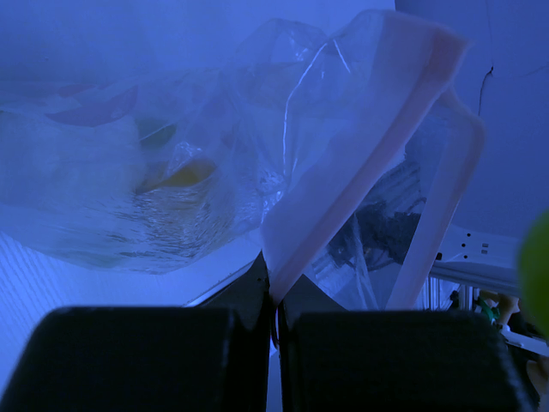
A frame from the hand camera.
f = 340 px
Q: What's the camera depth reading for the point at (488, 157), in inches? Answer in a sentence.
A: The point at (488, 157) has a depth from the camera of 29.2in.
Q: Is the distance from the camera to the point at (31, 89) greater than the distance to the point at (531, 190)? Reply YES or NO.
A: NO.
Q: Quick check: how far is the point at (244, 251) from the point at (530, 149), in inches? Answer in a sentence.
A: A string stretched from the point at (244, 251) to the point at (530, 149) would measure 25.4in.
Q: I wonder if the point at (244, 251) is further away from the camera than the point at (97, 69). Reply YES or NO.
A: YES.
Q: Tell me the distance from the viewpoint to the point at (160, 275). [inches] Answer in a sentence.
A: From the viewpoint of this photo, the point at (160, 275) is 13.9in away.
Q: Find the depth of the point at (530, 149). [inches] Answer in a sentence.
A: The point at (530, 149) appears at a camera distance of 27.0in.
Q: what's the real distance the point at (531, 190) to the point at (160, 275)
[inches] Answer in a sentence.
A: As the crow flies, the point at (531, 190) to the point at (160, 275) is 30.1in.
